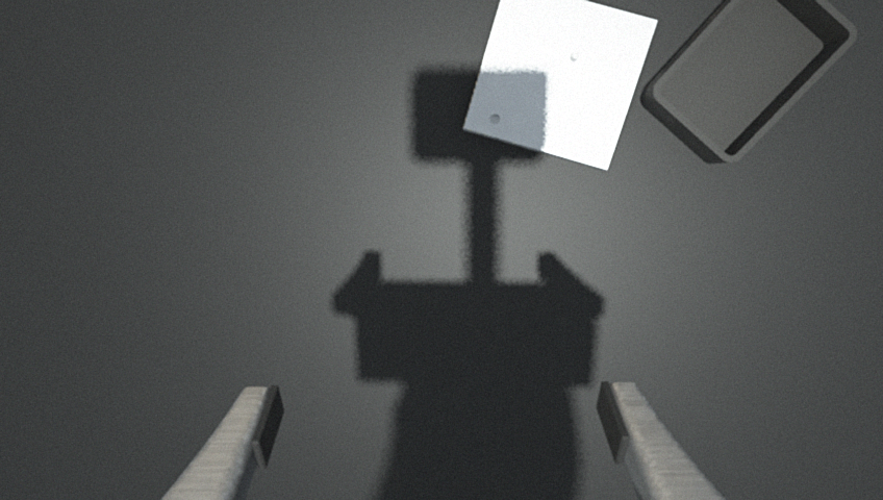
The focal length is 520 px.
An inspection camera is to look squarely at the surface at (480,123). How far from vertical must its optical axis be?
0 deg
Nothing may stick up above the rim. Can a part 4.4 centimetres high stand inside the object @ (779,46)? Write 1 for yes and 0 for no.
0
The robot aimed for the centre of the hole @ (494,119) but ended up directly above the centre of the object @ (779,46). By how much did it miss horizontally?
12.7 centimetres
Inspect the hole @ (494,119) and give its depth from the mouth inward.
0.4 centimetres
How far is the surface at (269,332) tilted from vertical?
90 deg
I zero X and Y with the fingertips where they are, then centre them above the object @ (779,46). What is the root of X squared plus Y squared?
17.6 centimetres
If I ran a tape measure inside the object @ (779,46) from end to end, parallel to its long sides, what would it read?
7.8 centimetres
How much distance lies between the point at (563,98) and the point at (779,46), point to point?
11.4 centimetres
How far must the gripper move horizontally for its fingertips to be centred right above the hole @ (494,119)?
8.6 centimetres
